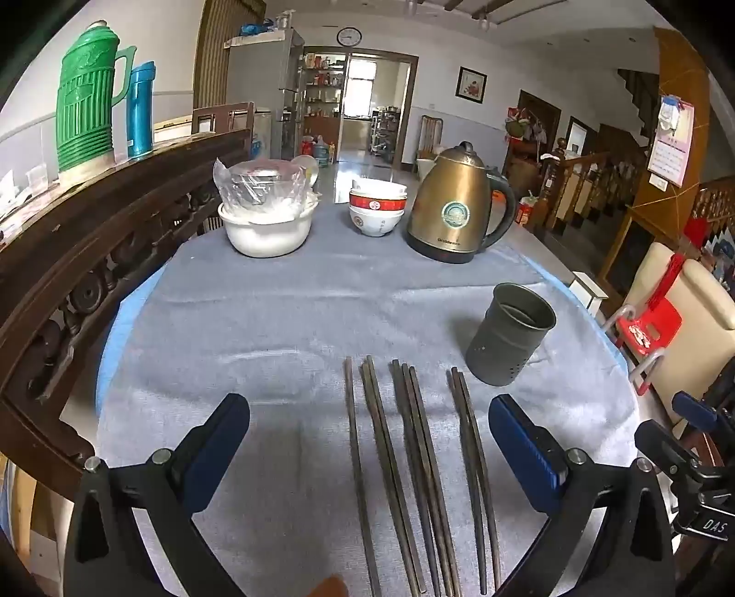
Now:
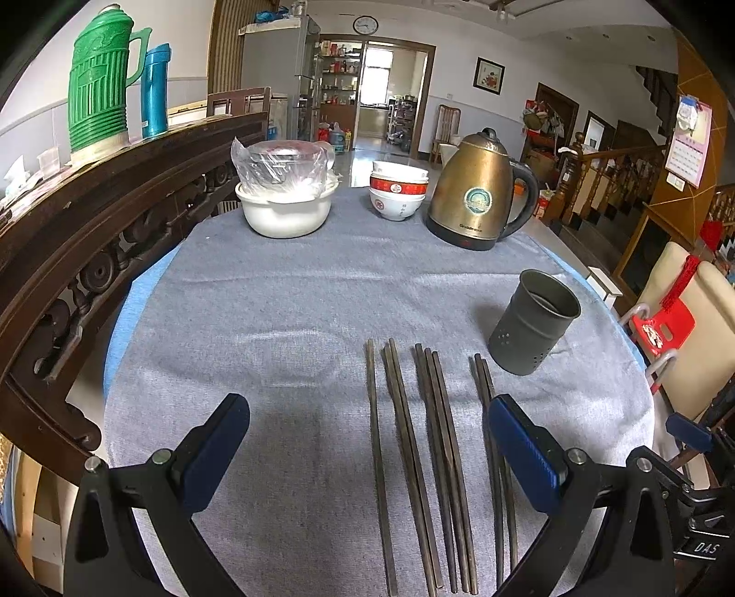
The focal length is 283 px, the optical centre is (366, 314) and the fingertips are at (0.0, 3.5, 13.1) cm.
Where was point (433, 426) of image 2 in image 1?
[410, 439]
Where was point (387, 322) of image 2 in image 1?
[364, 339]
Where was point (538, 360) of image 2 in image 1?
[515, 371]
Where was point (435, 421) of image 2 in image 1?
[413, 434]
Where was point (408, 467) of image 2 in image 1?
[387, 478]
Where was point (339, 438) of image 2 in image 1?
[320, 451]
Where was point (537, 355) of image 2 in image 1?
[514, 366]
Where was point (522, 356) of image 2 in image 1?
[498, 367]
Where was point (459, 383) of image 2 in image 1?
[436, 396]
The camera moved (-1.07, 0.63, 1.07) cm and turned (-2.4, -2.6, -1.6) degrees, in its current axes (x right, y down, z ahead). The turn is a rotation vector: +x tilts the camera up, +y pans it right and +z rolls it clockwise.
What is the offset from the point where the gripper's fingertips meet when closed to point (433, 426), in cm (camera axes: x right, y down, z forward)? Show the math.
Match in image 1: (410, 439)
Lens distortion: too large to triangulate
Depth by eye ≈ 22.8 cm
Right of the camera ≈ 5.8 cm
Down from the camera ≈ 9.8 cm
From the fingertips = (right, down, depth) − fingertips = (5.8, 9.8, 22.8) − (0.0, 3.5, 13.1) = (5.8, 6.3, 9.7) cm
Would the fingertips close on that exact spot? no
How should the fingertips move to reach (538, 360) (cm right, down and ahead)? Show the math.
Match in image 1: (515, 371)
Lens distortion: too large to triangulate
Depth by eye ≈ 26.8 cm
Right of the camera ≈ 19.0 cm
Down from the camera ≈ 5.1 cm
From the fingertips = (right, down, depth) − fingertips = (19.0, 5.1, 26.8) − (0.0, 3.5, 13.1) = (19.0, 1.6, 13.7) cm
Would the fingertips close on that exact spot? no
